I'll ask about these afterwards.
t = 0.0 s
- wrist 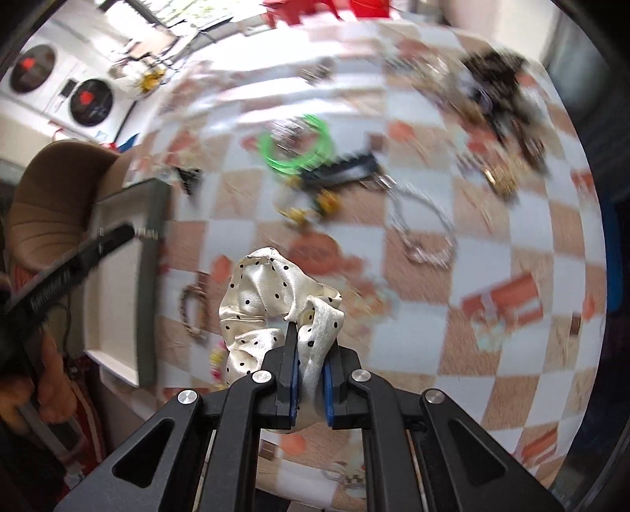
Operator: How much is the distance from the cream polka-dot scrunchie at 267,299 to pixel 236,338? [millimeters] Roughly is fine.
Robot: Roughly 27mm.
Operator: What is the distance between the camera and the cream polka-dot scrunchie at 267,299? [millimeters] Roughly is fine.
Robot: About 121mm.
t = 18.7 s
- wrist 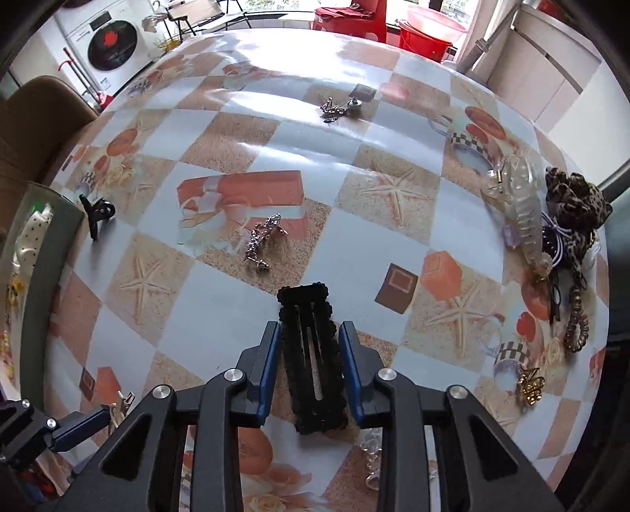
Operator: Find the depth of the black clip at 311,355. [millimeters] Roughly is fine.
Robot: That's 119mm.
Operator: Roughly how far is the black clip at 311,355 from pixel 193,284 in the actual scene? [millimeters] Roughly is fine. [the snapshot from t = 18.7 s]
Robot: Around 82mm.
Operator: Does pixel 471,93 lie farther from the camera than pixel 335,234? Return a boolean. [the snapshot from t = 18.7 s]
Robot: true
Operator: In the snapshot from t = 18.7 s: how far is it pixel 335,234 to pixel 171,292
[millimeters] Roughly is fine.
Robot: Straight line: 109mm.
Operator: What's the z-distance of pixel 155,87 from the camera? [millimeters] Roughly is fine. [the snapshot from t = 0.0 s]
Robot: Looks like 1415mm.
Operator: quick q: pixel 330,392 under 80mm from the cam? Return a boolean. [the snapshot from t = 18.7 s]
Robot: false
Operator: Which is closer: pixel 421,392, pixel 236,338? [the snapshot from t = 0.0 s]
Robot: Closer: pixel 236,338
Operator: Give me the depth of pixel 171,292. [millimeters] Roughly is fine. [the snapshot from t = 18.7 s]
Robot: About 136mm from the camera.
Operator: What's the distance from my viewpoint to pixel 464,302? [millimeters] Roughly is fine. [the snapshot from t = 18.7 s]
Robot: Roughly 130mm.
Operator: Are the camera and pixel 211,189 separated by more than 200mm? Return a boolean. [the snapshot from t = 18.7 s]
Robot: false
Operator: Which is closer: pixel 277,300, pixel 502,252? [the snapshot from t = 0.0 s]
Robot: Pixel 277,300 sits closer.
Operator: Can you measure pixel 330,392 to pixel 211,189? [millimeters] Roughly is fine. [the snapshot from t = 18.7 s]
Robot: I'd say 149mm.
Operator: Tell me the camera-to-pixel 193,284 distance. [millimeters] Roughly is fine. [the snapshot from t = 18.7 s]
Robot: About 137mm from the camera.
